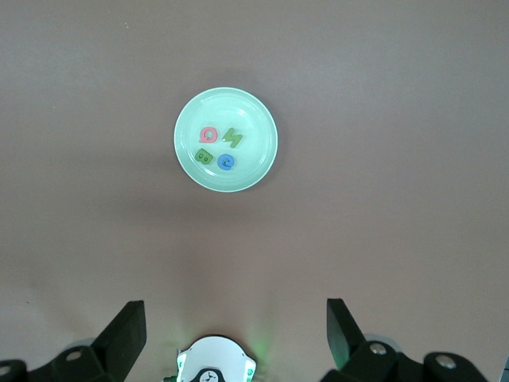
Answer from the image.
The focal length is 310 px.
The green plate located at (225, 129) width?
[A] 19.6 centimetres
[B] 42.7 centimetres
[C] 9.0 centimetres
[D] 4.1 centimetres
A

